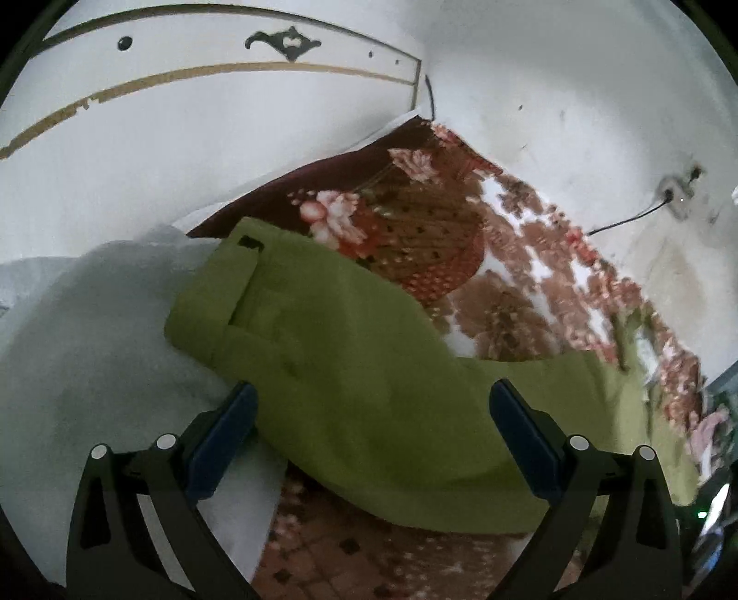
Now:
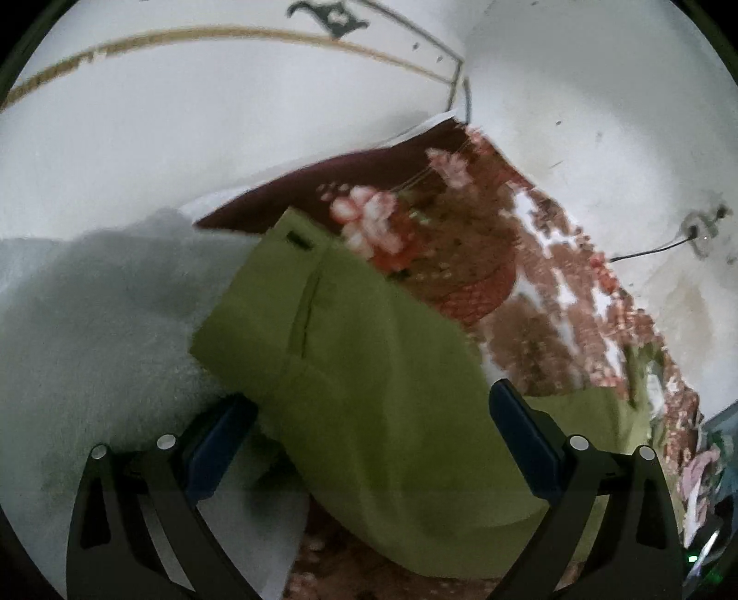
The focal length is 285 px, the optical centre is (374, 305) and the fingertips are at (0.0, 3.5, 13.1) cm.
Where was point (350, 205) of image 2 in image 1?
[317, 206]
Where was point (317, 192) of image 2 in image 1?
[287, 199]
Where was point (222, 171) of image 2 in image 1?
[205, 188]
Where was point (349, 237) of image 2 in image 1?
[317, 233]
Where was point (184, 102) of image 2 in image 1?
[167, 133]
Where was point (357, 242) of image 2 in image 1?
[323, 237]
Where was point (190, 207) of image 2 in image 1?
[181, 222]
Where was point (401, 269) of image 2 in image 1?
[365, 257]
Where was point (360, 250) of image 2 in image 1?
[326, 243]
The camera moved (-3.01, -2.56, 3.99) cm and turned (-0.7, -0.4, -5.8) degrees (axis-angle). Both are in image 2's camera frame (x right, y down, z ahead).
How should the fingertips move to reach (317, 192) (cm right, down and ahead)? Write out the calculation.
In image 1: (287, 199)
Lens distortion: too large to triangulate
Depth ≈ 28.9 cm
Right of the camera ≈ -6.2 cm
Down from the camera ≈ -12.3 cm
From the fingertips = (right, down, depth) - fingertips = (-6.2, -12.3, 28.9) - (0.0, 3.5, 13.1) = (-6.2, -15.8, 15.8) cm
Would closing now pinch that exact spot? no
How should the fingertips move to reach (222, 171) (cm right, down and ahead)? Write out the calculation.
In image 1: (205, 188)
Lens distortion: too large to triangulate
Depth ≈ 24.6 cm
Right of the camera ≈ -16.1 cm
Down from the camera ≈ -14.2 cm
From the fingertips = (right, down, depth) - fingertips = (-16.1, -14.2, 24.6) - (0.0, 3.5, 13.1) = (-16.1, -17.7, 11.5) cm
Would closing now pinch that exact spot? no
